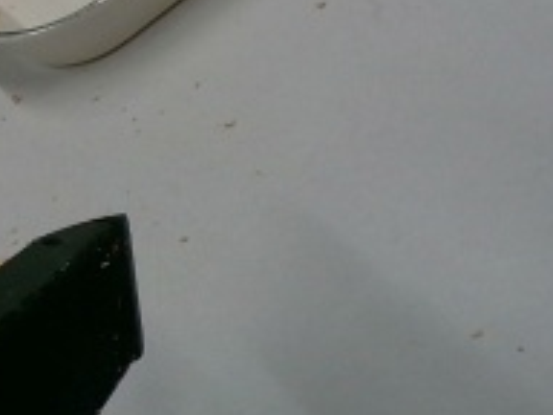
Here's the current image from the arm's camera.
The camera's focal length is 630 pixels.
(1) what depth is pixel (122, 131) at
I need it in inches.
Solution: about 6.7 in
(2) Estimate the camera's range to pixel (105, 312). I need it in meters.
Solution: about 0.087 m
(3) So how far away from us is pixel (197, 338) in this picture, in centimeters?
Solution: about 12.9 cm
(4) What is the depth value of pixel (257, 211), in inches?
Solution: about 5.6 in
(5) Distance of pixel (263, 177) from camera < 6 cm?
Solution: no
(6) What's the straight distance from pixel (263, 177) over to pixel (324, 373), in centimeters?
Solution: about 4.9 cm
